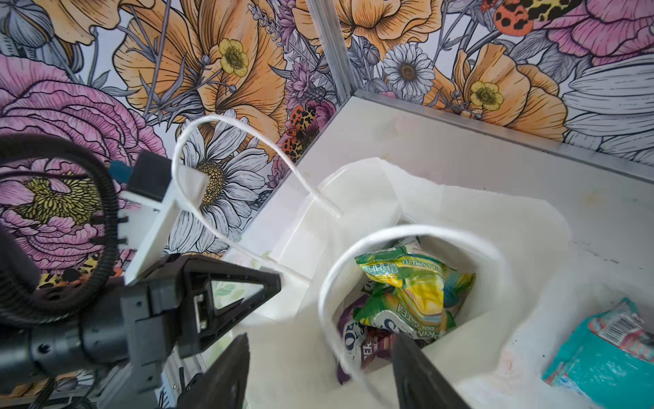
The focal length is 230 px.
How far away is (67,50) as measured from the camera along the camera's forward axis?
314mm

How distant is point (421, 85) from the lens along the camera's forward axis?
1.694ft

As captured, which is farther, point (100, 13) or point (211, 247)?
point (211, 247)

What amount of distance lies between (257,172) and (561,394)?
0.65 metres

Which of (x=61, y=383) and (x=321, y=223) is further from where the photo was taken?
(x=61, y=383)

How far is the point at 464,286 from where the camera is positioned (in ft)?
1.04

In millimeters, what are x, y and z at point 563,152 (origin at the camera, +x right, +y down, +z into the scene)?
(412, -103, 387)

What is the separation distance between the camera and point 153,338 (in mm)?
141

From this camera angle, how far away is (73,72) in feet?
1.07

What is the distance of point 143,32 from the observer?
1.160 feet

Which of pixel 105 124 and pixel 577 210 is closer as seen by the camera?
pixel 577 210

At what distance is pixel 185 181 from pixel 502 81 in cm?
51.1

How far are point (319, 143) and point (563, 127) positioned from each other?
475 millimetres

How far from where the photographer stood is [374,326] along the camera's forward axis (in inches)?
11.80

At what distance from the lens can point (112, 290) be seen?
0.16 m

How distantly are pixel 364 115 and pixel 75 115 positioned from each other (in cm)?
55.4

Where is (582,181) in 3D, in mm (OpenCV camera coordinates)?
(408, -53, 356)
